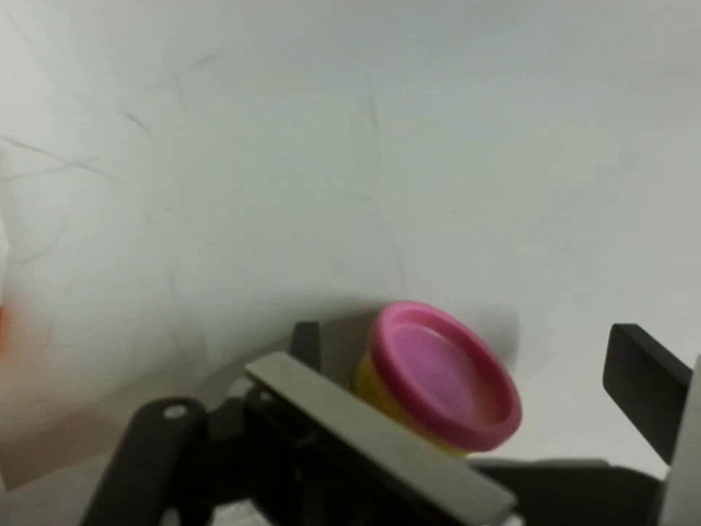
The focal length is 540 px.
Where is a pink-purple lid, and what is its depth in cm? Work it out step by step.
Location: (445, 375)
Edge pixels: (380, 312), (506, 438)
Size in pixels = sqrt((506 - 380)**2 + (438 - 312)**2) = 178 px
Actual size ~ 5.4 cm
Depth = focal length * actual size / size in pixels = 540 * 5.4 / 178 = 16.4 cm
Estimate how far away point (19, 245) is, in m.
0.205
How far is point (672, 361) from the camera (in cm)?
13.4
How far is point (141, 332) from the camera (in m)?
0.215
